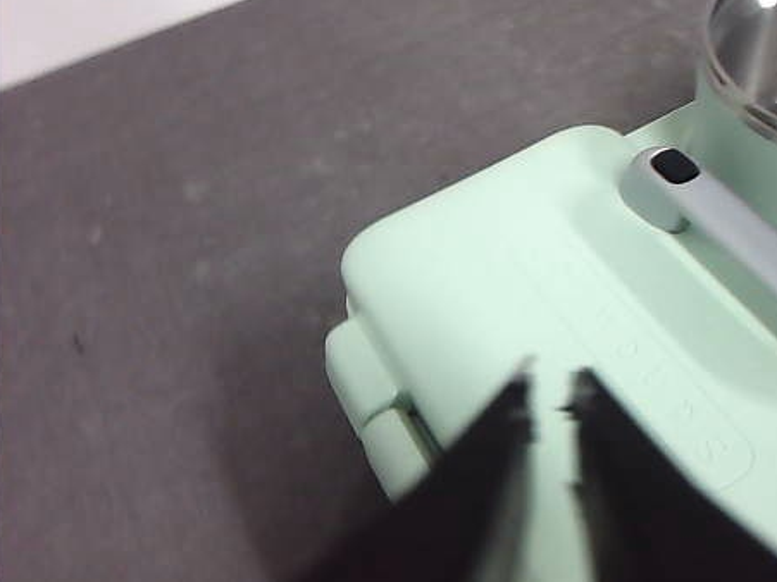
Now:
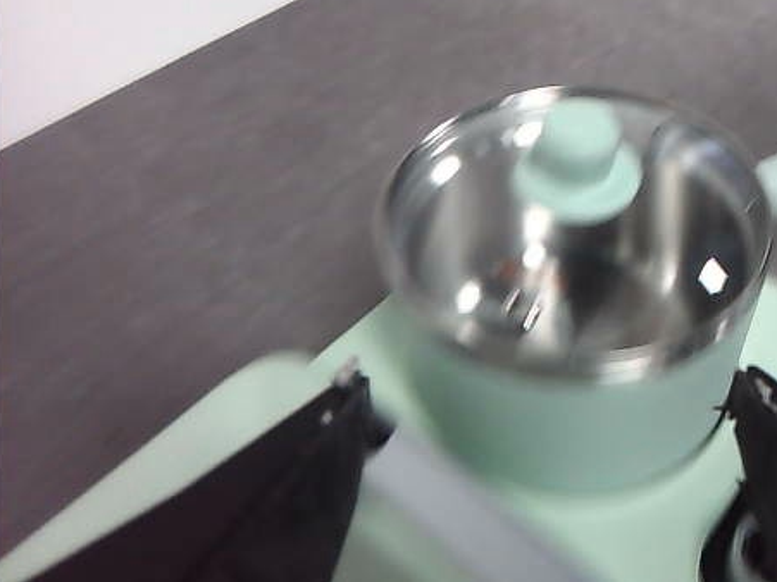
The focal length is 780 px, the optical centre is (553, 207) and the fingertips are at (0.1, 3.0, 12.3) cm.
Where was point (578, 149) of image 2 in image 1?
out of view
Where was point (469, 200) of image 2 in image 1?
out of view
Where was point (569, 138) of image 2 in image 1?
out of view
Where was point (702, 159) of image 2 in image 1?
out of view
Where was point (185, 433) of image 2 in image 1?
[514, 168]
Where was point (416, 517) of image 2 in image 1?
[711, 233]
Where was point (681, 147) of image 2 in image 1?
out of view
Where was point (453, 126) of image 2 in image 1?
out of view
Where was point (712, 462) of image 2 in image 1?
out of view
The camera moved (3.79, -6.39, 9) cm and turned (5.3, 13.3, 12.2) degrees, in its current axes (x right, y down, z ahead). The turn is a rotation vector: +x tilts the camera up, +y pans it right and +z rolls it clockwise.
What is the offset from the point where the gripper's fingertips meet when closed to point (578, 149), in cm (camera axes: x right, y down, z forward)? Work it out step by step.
Same point in image 1: out of view, so can't triangulate
Estimated depth ≈ 28.8 cm
Right of the camera = (x − centre x) × depth ÷ focal length = (578 − 553) × 28.8 ÷ 780 = 0.9 cm
Down from the camera = (y − centre y) × depth ÷ focal length = (149 − 207) × 28.8 ÷ 780 = -2.1 cm
Offset = (right, down, depth) − fingertips = (0.9, -2.1, 28.8) − (0.1, 3.0, 12.3) = (0.8, -5.1, 16.5) cm
Between the fingers? no
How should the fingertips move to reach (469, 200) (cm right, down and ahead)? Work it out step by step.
Same point in image 1: out of view, so can't triangulate
Estimated depth ≈ 34.8 cm
Right of the camera = (x − centre x) × depth ÷ focal length = (469 − 553) × 34.8 ÷ 780 = -3.7 cm
Down from the camera = (y − centre y) × depth ÷ focal length = (200 − 207) × 34.8 ÷ 780 = -0.3 cm
Offset = (right, down, depth) − fingertips = (-3.7, -0.3, 34.8) − (0.1, 3.0, 12.3) = (-3.8, -3.3, 22.5) cm
Between the fingers? no
